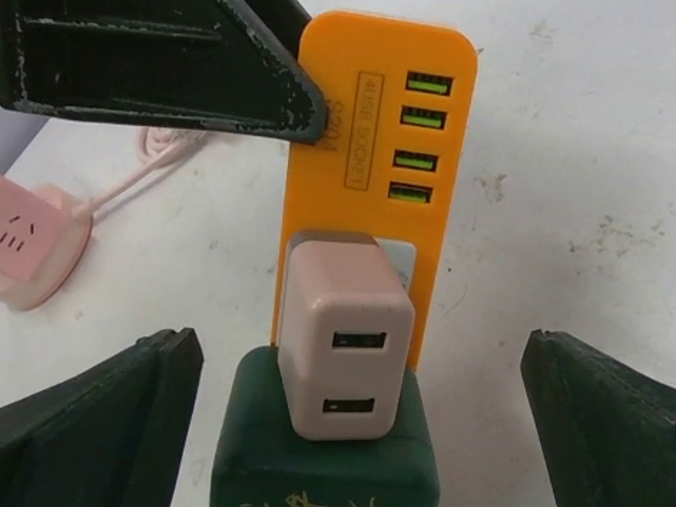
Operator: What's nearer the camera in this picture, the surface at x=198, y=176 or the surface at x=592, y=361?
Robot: the surface at x=592, y=361
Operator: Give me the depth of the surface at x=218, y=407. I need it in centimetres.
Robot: approximately 33.5 cm
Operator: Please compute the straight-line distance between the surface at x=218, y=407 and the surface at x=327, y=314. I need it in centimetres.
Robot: approximately 21.6 cm
